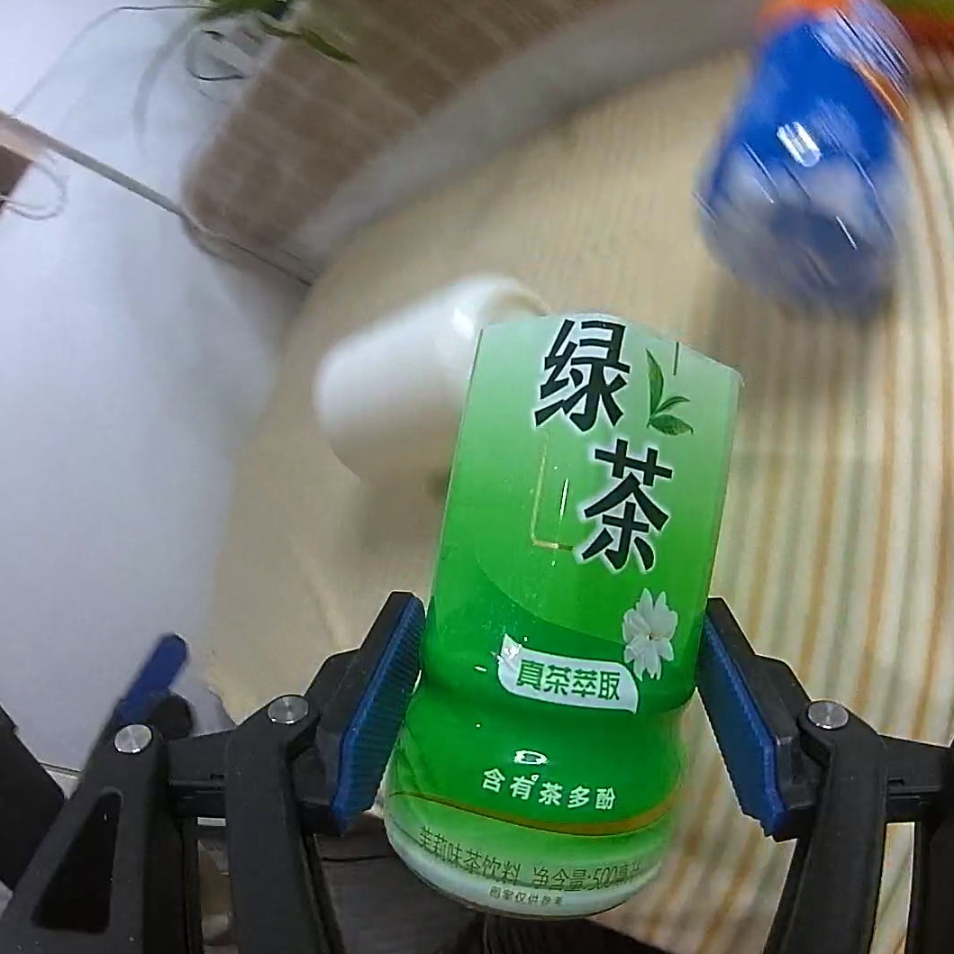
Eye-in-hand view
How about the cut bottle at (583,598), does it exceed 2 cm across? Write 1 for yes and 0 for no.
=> 1
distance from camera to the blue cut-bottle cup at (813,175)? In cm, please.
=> 11.7 cm.
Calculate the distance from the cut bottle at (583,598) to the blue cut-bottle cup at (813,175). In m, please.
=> 0.117 m.
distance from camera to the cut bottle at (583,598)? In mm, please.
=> 86 mm.
